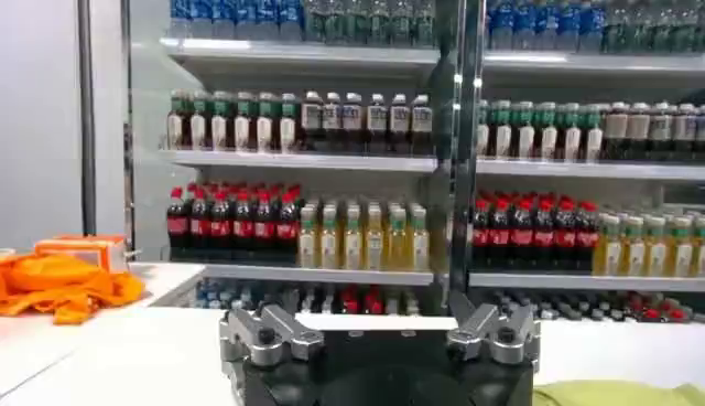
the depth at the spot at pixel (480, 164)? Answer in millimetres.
1174
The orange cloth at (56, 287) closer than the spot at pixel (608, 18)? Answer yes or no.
yes
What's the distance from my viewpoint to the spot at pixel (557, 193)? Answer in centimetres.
147
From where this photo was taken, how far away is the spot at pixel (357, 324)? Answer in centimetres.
61
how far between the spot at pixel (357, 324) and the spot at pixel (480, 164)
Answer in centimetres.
77
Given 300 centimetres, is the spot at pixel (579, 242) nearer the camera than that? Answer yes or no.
yes
